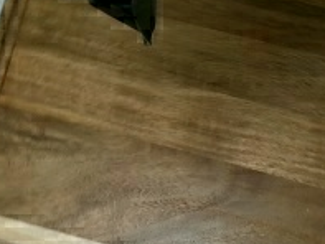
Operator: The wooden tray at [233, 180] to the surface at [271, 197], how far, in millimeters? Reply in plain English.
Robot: Straight line: 27 millimetres.
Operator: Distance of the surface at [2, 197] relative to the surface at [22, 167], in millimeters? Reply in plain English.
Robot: They're about 23 millimetres apart.
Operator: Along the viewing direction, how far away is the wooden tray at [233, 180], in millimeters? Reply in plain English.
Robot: Around 332 millimetres.
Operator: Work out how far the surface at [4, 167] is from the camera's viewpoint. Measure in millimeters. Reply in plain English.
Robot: About 339 millimetres from the camera.
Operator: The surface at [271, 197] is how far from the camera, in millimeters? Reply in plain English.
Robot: Its depth is about 329 millimetres.
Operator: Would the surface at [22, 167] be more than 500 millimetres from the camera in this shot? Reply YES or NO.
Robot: NO.
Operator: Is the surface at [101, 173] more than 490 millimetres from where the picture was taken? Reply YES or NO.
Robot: NO.
